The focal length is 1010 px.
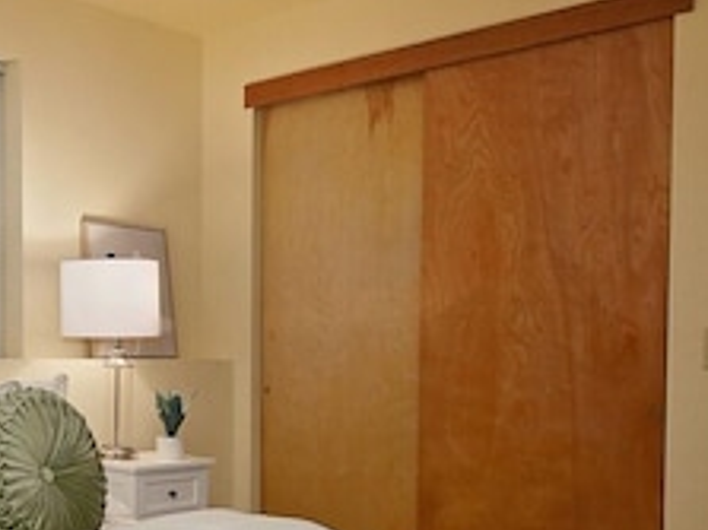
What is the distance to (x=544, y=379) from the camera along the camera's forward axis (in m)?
3.50

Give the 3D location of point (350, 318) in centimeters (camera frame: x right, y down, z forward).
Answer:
(-2, 21, 394)

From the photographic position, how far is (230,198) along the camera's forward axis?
13.9 feet

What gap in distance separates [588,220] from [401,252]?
66 cm

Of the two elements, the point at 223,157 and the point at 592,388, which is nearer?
the point at 592,388

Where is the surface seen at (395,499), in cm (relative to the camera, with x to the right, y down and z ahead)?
(15, 86, 377)

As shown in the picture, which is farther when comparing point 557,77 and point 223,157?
point 223,157

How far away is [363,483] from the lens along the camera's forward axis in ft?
12.7

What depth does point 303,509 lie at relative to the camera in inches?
158

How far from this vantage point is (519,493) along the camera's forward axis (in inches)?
138

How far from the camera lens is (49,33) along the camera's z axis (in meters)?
3.66

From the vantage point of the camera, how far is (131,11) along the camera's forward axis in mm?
3955

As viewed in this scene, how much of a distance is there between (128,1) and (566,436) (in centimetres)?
219

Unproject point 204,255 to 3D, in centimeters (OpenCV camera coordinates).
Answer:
(-63, -4, 428)

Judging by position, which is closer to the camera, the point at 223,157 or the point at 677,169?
the point at 677,169

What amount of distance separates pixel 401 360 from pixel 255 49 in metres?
1.39

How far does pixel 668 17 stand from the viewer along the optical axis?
3390mm

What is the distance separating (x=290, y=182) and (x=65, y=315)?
1163 millimetres

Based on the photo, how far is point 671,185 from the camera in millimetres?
3359

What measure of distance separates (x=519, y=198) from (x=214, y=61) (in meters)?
1.47

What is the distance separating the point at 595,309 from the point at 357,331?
87 centimetres
